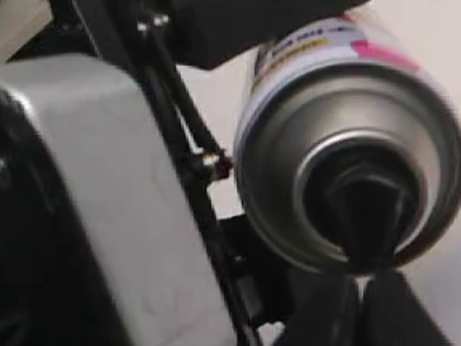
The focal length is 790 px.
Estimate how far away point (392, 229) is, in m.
0.162
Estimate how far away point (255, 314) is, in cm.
24.3
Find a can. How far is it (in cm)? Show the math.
Location: (351, 157)
Edge pixels: (241, 199), (447, 100)
Apparent span = sqrt((447 - 241)^2 + (199 - 100)^2) = 229 px
Real span: about 5.4 cm
Depth = focal length * real span / apparent span = 790 * 5.4 / 229 = 18.6 cm
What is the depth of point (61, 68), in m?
0.147
